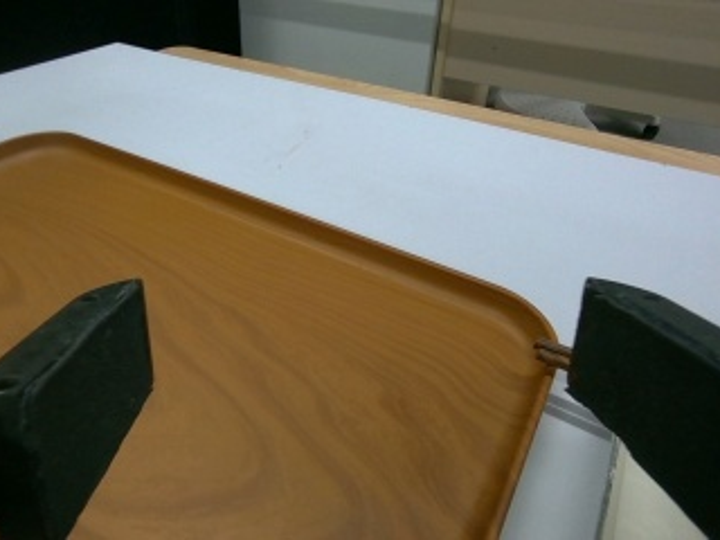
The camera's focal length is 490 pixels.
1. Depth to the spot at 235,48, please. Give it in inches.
57.7 in
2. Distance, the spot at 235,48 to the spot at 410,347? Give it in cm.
150.0 cm
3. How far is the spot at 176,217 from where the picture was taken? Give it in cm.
27.9 cm
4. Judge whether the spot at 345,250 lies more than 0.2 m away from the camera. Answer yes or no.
yes
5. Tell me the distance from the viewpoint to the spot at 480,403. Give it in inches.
7.5 in
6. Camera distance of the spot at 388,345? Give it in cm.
21.0 cm
